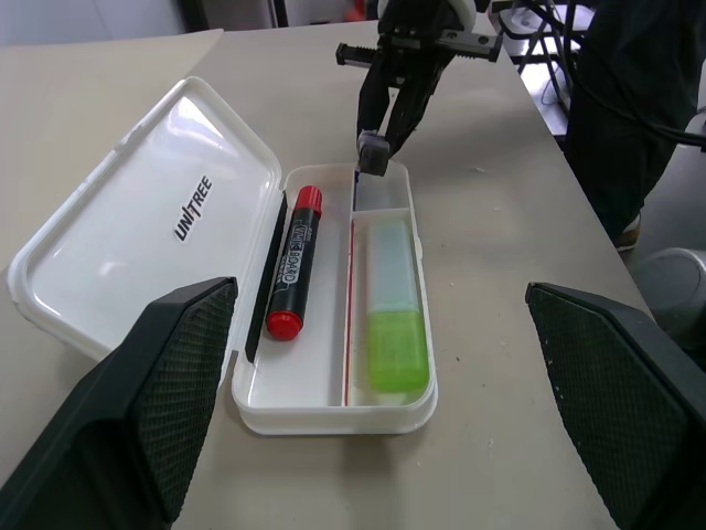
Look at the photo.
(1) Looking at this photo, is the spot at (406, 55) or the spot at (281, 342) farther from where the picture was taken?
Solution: the spot at (406, 55)
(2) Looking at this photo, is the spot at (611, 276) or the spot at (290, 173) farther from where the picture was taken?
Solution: the spot at (290, 173)
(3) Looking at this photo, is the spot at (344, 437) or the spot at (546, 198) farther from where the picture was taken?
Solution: the spot at (546, 198)
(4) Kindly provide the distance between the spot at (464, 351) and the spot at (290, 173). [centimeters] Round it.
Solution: about 18 cm
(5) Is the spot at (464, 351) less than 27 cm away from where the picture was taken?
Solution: yes
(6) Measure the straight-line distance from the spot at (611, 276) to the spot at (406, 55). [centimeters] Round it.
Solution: about 18 cm
